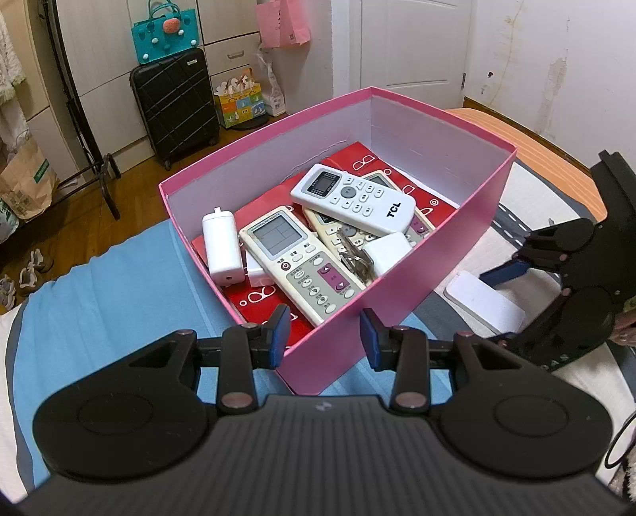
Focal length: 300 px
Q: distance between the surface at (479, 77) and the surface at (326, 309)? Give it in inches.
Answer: 75.4 inches
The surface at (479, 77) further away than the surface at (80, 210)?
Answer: yes
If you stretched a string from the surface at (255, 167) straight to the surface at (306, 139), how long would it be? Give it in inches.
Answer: 2.8 inches
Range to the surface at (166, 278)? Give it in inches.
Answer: 12.1 inches
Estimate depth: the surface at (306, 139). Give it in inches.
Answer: 12.8 inches
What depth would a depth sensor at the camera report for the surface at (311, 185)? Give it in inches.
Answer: 12.2 inches
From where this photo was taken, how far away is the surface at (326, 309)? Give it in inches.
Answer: 8.8 inches
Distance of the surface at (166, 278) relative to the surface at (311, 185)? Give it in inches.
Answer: 7.7 inches
